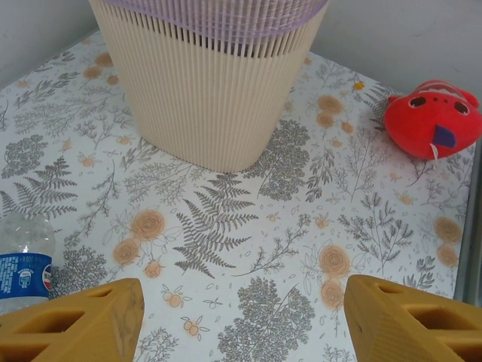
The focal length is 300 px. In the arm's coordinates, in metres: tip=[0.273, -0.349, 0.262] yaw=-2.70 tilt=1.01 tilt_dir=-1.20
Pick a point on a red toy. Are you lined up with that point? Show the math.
Red toy: at (434, 122)
Where the gripper would land if it went straight down: (218, 344)
Error right in the image ≈ 0.289 m
Error up in the image ≈ 0.264 m
Image right, in the arm's axes = (cos(yaw), sin(yaw)) = (cos(-2.70), sin(-2.70)) = (-0.904, -0.427)
Image up, in the arm's axes = (-sin(yaw), cos(yaw)) = (0.427, -0.904)
Move = error right · image right + error up · image up = 0.289 · (-0.904, -0.427) + 0.264 · (0.427, -0.904) = (-0.149, -0.362) m
Target = tip + move = (0.273, -0.349) + (-0.149, -0.362) = (0.124, -0.711) m
Length of the move = √((-0.149)² + (-0.362)²) = 0.391 m
Lined up (within 0.02 m)? 0.391 ≥ 0.02, so no
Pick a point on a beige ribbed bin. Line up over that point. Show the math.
Beige ribbed bin: at (205, 103)
Where the gripper would land if it went straight down: (218, 344)
Error right in the image ≈ -0.023 m
Error up in the image ≈ 0.208 m
Image right, in the arm's axes = (cos(yaw), sin(yaw)) = (cos(-2.70), sin(-2.70)) = (-0.904, -0.427)
Image up, in the arm's axes = (-sin(yaw), cos(yaw)) = (0.427, -0.904)
Move = error right · image right + error up · image up = -0.023 · (-0.904, -0.427) + 0.208 · (0.427, -0.904) = (0.110, -0.178) m
Target = tip + move = (0.273, -0.349) + (0.110, -0.178) = (0.383, -0.527) m
Length of the move = √(0.110² + (-0.178)²) = 0.209 m
Already lined up (within 0.02 m)? 0.209 ≥ 0.02, so no
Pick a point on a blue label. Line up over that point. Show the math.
Blue label: at (25, 271)
Where the gripper would land if it went straight down: (218, 344)
Error right in the image ≈ -0.186 m
Error up in the image ≈ 0.056 m
Image right, in the arm's axes = (cos(yaw), sin(yaw)) = (cos(-2.70), sin(-2.70)) = (-0.904, -0.427)
Image up, in the arm's axes = (-sin(yaw), cos(yaw)) = (0.427, -0.904)
Move = error right · image right + error up · image up = -0.186 · (-0.904, -0.427) + 0.056 · (0.427, -0.904) = (0.192, 0.029) m
Target = tip + move = (0.273, -0.349) + (0.192, 0.029) = (0.465, -0.320) m
Length of the move = √(0.192² + 0.029²) = 0.194 m
Already lined up (within 0.02 m)? 0.194 ≥ 0.02, so no
